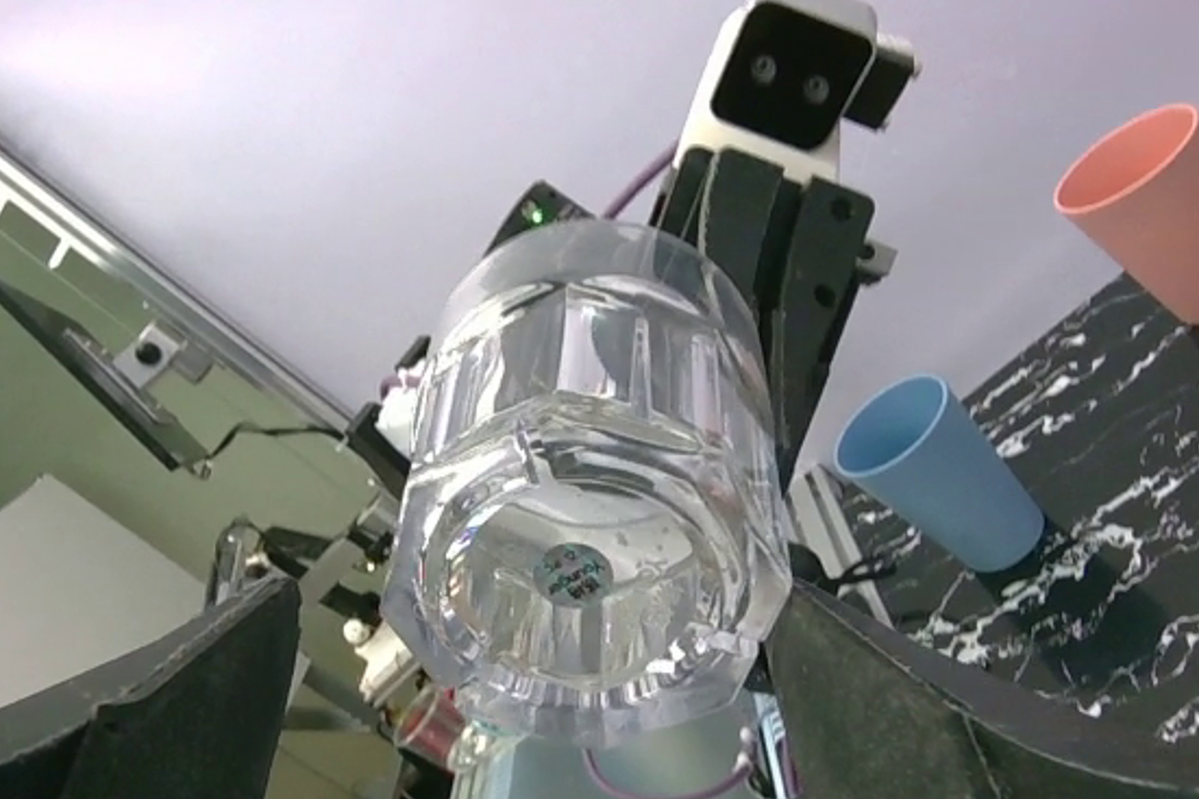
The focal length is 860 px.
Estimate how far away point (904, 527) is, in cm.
69.3
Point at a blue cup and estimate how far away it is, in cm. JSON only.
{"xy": [915, 451], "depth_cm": 53.5}
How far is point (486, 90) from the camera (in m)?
0.719
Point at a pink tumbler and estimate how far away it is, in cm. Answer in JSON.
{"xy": [1147, 190], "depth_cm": 51.5}
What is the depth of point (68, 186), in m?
0.790
